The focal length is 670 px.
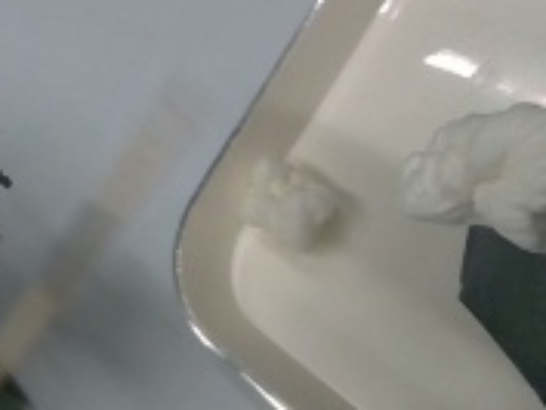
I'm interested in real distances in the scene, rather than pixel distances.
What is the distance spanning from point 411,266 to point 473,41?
6.2 cm

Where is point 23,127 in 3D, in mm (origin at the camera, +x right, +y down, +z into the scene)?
(-105, -32, 269)

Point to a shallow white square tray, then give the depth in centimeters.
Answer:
[322,16], 19.0 centimeters

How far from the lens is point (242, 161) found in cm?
19.1

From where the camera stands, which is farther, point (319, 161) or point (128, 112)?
point (128, 112)

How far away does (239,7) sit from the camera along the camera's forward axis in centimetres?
23.1

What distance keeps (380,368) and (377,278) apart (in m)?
0.022

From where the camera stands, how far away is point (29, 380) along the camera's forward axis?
0.724 ft

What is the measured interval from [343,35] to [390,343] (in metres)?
0.086

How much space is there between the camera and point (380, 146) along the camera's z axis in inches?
7.35

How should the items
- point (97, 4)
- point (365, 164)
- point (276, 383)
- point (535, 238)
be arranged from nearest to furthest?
1. point (535, 238)
2. point (276, 383)
3. point (365, 164)
4. point (97, 4)

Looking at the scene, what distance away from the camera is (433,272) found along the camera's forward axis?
17.0cm

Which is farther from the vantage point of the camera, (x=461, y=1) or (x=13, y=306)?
(x=13, y=306)

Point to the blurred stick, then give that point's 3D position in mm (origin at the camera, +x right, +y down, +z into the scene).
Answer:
[87, 245], at (-65, 14, 228)

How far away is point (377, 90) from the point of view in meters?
0.192

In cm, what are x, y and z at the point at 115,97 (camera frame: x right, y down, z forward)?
(-6.0, -4.1, 24.7)

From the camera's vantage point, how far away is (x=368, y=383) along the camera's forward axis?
6.64 inches

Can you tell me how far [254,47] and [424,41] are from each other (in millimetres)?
57

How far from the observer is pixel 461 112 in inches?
7.06
